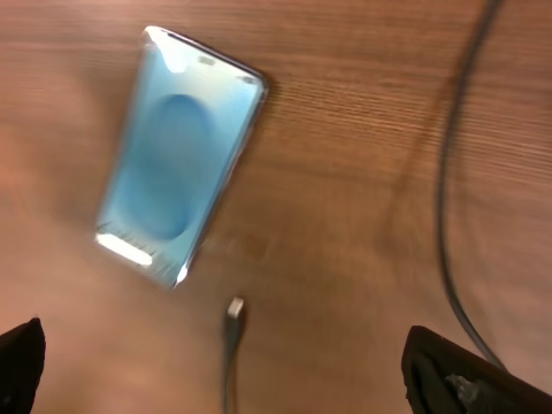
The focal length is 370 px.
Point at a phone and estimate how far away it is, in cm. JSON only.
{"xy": [200, 92], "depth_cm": 20.3}
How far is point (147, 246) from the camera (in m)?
0.255
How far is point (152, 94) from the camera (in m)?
0.217
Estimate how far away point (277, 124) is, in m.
0.201
